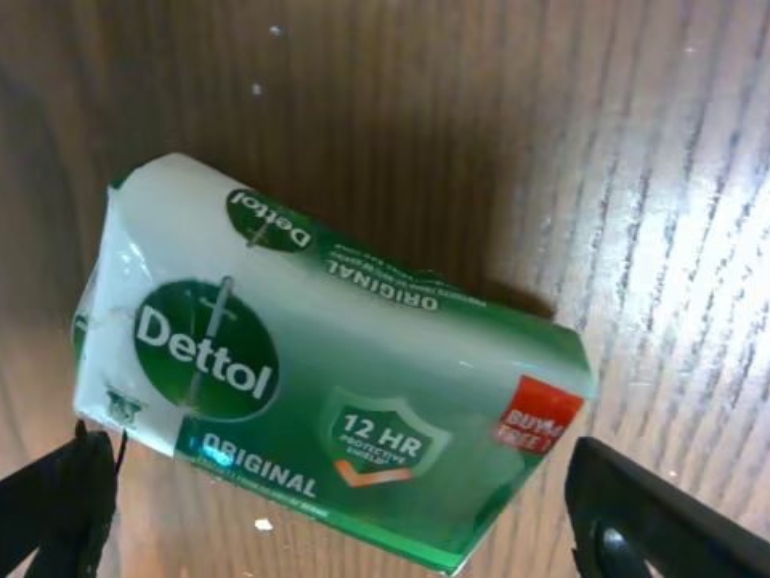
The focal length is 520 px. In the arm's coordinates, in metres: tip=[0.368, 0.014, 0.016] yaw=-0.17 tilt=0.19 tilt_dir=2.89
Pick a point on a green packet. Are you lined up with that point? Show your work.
Green packet: pixel (297, 363)
Where the gripper would land: (339, 477)
Offset right in the image ≈ -0.007 m
Offset up in the image ≈ 0.024 m
Image right, in the arm's axes = (cos(yaw), sin(yaw)) = (cos(-0.17), sin(-0.17)) = (0.986, -0.169)
Image up, in the arm's axes = (-sin(yaw), cos(yaw)) = (0.169, 0.986)
Move = offset right × image right + offset up × image up = -0.007 × (0.986, -0.169) + 0.024 × (0.169, 0.986) = (-0.003, 0.025) m
Target = tip + move = (0.368, 0.014) + (-0.003, 0.025) = (0.365, 0.039) m
Length of the move = √((-0.003)² + 0.025²) = 0.025 m
Lined up (within 0.02 m)? 0.025 ≥ 0.02, so no
